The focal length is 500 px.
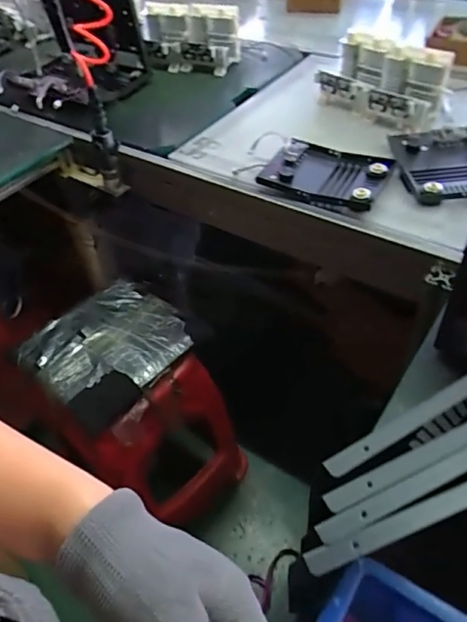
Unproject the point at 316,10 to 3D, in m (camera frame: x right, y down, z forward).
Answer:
(0.264, -0.953, 1.581)

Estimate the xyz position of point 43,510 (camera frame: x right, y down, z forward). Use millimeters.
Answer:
(-99, 104, 260)

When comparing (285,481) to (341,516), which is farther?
(285,481)

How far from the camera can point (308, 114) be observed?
1122 millimetres

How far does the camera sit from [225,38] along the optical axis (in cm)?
121.3

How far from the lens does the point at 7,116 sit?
3.840ft

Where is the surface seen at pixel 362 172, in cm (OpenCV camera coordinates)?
(23.0, -24.6, 88.8)

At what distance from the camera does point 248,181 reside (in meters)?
0.91

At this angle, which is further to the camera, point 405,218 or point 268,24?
point 268,24

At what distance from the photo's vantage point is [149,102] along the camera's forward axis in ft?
3.83

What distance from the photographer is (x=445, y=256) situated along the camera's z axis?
754mm

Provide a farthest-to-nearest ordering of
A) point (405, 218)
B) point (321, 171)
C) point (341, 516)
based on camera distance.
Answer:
point (321, 171)
point (405, 218)
point (341, 516)

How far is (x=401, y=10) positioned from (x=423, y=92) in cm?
87.9

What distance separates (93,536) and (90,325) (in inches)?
32.81

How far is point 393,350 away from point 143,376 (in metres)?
0.65

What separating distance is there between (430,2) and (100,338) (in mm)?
1486

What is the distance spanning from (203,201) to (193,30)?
0.56 metres

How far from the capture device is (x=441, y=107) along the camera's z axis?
1002 mm

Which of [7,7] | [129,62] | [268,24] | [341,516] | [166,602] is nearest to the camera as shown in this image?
[166,602]

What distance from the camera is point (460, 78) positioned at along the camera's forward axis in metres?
1.14

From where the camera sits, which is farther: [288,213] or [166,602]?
[288,213]

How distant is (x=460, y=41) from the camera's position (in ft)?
4.00

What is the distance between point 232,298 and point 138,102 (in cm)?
59.6
